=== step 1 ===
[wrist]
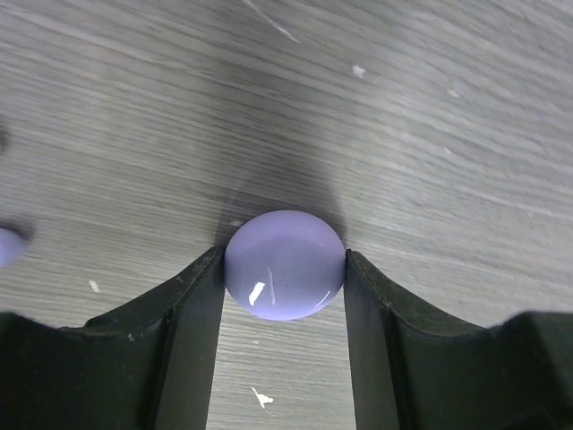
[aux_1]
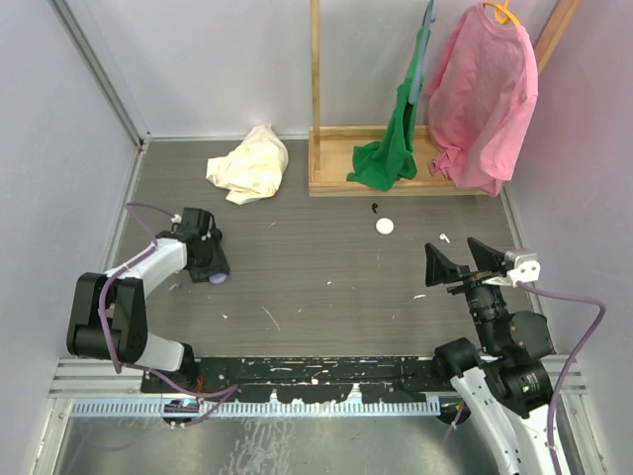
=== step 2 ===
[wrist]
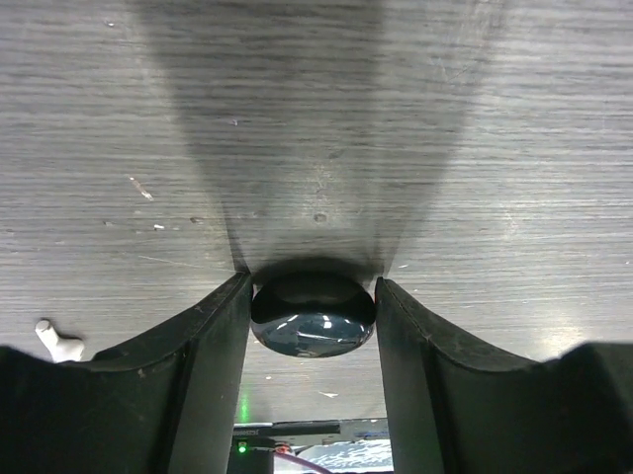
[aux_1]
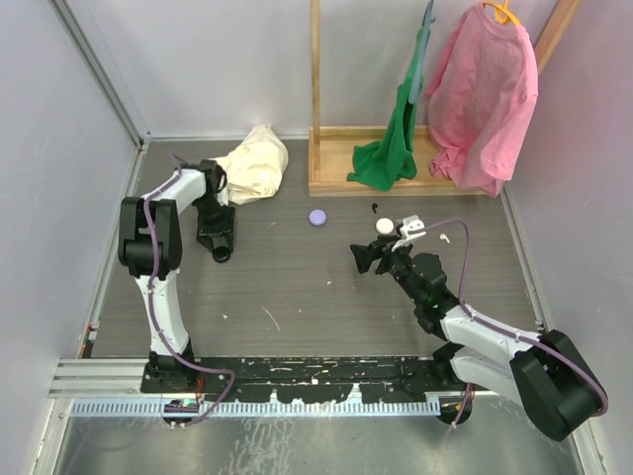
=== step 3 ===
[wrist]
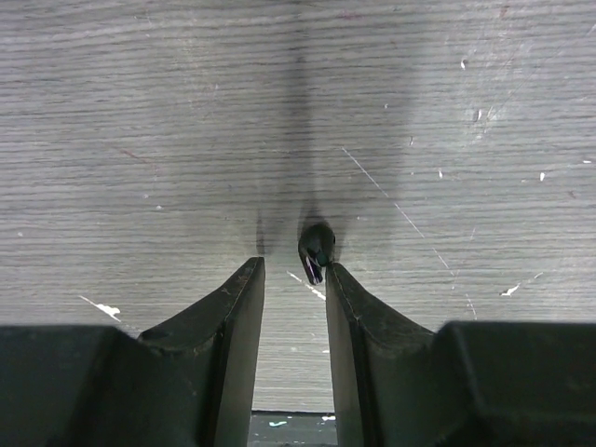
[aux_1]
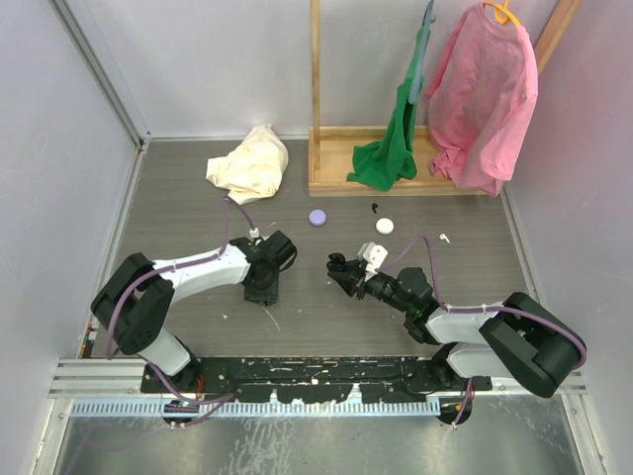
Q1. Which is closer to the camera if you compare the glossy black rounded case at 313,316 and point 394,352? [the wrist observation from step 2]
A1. It's point 394,352.

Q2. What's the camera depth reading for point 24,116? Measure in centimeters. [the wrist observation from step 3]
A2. Roughly 12.1 cm from the viewpoint.

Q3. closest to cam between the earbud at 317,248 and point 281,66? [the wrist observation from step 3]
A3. Point 281,66 is nearer the lens.

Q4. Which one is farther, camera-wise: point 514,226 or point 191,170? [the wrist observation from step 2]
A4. Point 514,226 is farther.

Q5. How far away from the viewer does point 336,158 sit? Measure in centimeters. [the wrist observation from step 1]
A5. That's 13.3 cm.

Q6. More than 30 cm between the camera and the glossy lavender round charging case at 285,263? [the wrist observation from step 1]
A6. no

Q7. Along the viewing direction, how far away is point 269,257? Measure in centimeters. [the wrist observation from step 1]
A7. Maybe 12.6 cm.

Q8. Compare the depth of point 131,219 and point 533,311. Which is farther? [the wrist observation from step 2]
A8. Point 533,311 sits farther back.

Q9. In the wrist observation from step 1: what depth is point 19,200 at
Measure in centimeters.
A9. Its depth is about 12.7 cm.

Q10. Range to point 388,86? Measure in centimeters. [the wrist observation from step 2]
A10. Its depth is about 8.4 cm.

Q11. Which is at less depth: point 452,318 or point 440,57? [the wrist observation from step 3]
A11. Point 440,57 is closer to the camera.

